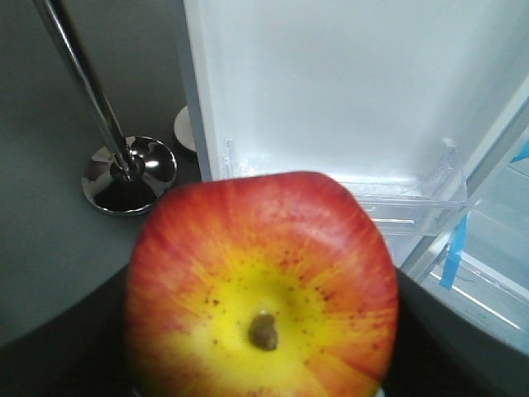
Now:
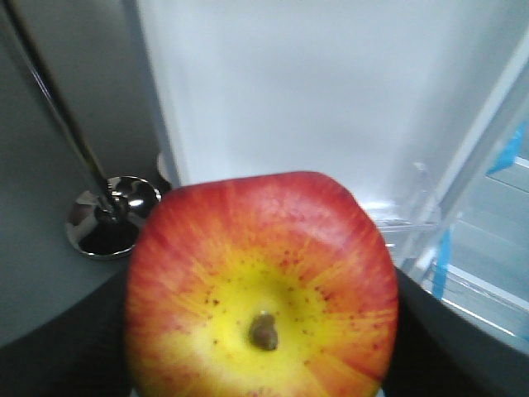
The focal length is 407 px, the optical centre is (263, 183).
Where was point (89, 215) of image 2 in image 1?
[105, 172]
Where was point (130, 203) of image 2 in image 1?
[145, 163]
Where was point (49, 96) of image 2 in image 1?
[74, 46]
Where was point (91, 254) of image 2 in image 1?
[105, 209]
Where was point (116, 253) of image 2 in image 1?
[129, 211]
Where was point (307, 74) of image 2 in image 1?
[345, 31]
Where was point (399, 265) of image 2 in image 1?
[414, 244]
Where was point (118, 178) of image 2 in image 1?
[134, 137]
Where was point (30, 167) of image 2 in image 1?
[49, 119]
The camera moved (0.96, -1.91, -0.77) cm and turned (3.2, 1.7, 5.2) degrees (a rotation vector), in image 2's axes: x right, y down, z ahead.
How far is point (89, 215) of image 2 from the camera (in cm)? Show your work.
Same point in image 1: (105, 172)
Lens distortion: small
With the camera's turn undone = (105, 172) rotated by (-3.2, -1.7, -5.2) degrees = (91, 210)
Parallax in y = 210 - 215 = -5 px, too small to triangulate
Depth by eye ~ 135.3 cm
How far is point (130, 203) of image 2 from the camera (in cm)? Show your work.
Same point in image 1: (145, 163)
Lens distortion: small
With the camera's turn undone = (145, 163) rotated by (-3.2, -1.7, -5.2) degrees = (132, 197)
Parallax in y = 197 - 203 = -6 px, too small to triangulate
Depth by eye ~ 137.2 cm
